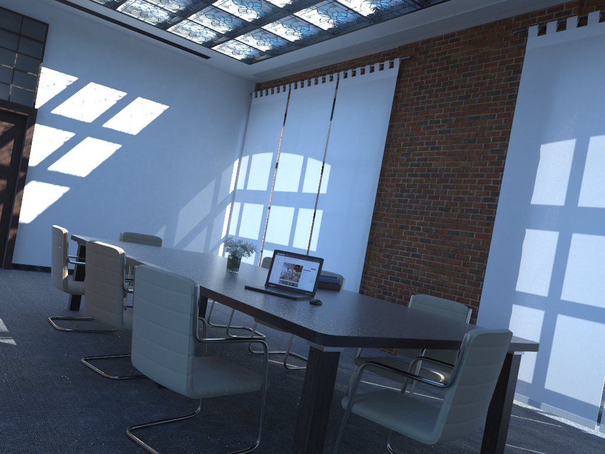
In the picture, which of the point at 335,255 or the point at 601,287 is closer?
the point at 601,287

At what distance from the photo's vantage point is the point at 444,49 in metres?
6.43

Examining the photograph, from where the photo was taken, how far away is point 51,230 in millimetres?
8187

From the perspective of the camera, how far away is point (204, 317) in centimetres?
668

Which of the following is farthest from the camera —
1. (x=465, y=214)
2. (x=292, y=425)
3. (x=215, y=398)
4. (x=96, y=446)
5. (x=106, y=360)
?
(x=465, y=214)

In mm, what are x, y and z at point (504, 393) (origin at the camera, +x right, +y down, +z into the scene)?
(1256, 902, 3249)

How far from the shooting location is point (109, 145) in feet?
28.1

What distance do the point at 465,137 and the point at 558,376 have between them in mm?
2770

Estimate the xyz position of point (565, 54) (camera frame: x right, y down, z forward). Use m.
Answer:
(2.56, -1.89, 5.11)

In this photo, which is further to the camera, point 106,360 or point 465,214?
point 465,214

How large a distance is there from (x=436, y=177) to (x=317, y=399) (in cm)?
449

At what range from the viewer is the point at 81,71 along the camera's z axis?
26.8ft

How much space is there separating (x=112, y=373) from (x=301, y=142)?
550 cm

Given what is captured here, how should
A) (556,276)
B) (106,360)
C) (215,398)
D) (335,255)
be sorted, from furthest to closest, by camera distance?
(335,255), (556,276), (106,360), (215,398)

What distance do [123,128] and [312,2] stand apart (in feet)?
13.2

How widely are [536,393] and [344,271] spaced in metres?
3.01

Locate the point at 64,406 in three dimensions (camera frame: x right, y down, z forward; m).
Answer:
(-1.38, 0.92, 3.03)

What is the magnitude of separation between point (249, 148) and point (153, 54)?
89.3 inches

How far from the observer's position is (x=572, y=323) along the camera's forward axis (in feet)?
15.5

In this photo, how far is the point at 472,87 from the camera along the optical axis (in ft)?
19.7

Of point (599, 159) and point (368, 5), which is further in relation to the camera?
point (368, 5)

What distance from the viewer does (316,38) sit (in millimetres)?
7355

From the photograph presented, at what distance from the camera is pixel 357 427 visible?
3.57 metres
